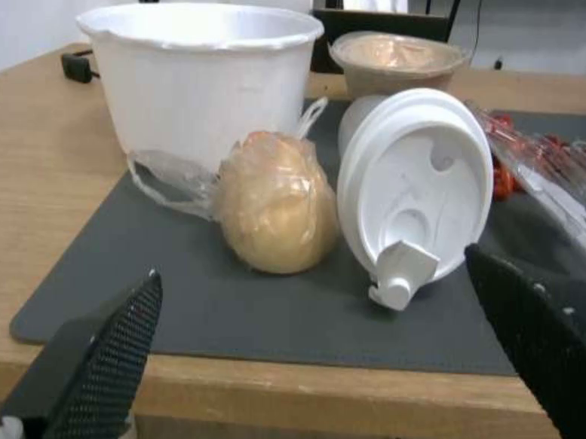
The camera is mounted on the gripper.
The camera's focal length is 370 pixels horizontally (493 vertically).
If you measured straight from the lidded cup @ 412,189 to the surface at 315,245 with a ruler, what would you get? Straight line: 6.3 cm.
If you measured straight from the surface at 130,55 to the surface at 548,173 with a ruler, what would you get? Straight line: 35.7 cm.
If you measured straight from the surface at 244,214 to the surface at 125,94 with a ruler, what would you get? Straight line: 16.0 cm.
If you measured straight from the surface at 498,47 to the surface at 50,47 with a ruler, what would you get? Straight line: 299.4 cm.
